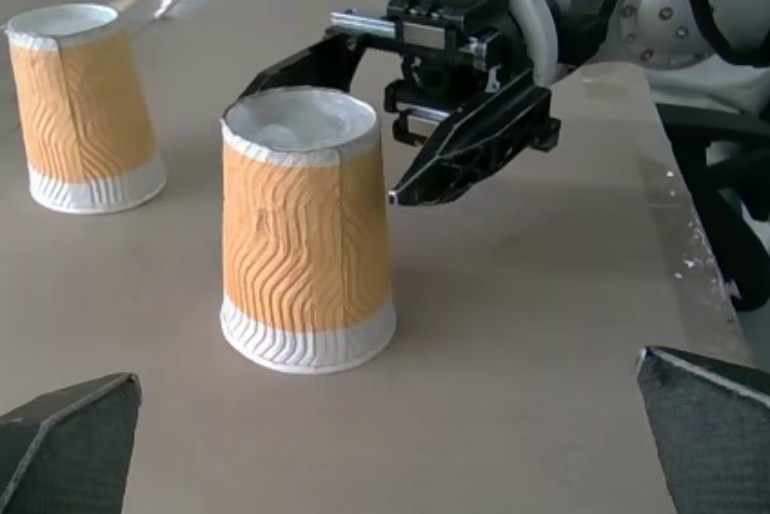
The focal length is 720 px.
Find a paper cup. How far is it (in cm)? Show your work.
Location: (91, 149)
Opposite edges: (70, 5), (102, 212)
Size in pixels = sqrt((102 - 70)^2 + (212 - 5)^2) = 209 px
True size: about 10.2 cm
Depth = focal length * true size / size in pixels = 720 * 10.2 / 209 = 35.1 cm
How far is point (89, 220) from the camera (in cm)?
38.4
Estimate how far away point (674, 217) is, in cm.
38.7
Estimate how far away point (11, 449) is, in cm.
7.1
